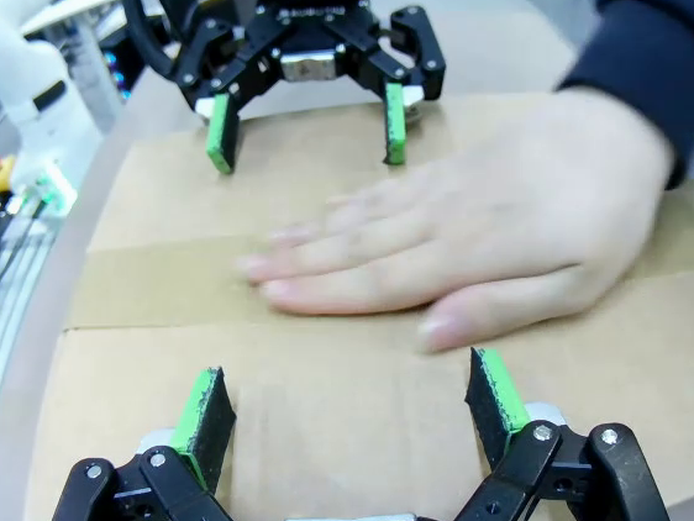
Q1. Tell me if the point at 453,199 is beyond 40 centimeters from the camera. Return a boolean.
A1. false

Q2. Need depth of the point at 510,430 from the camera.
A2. 9.9 centimeters

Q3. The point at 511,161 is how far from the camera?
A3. 16.8 centimeters

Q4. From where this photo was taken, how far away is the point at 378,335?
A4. 16.7 centimeters

